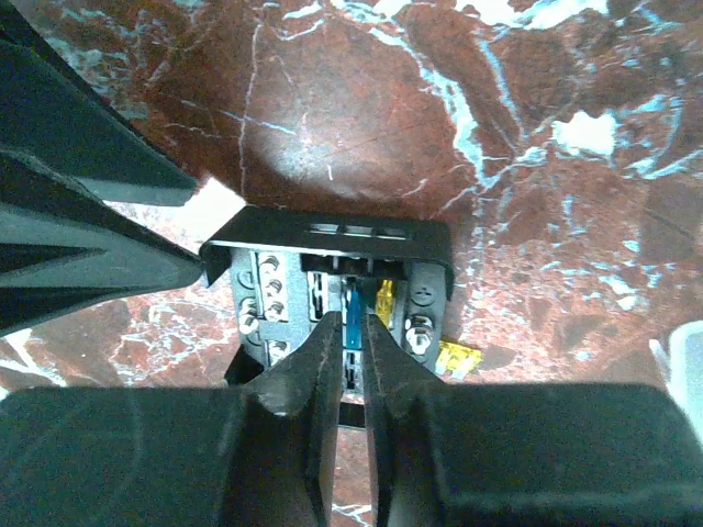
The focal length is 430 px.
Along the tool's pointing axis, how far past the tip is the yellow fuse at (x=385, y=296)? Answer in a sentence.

The forward distance from the fingertips along the tool axis to the yellow fuse at (x=385, y=296) is 0.3 in.

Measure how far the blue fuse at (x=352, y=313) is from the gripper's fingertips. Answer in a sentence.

From the fingertips, the distance to the blue fuse at (x=352, y=313) comes to 0.4 in.

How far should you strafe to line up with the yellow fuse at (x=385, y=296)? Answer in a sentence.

The TCP must translate sideways to align with the yellow fuse at (x=385, y=296), by 0.6 in right.

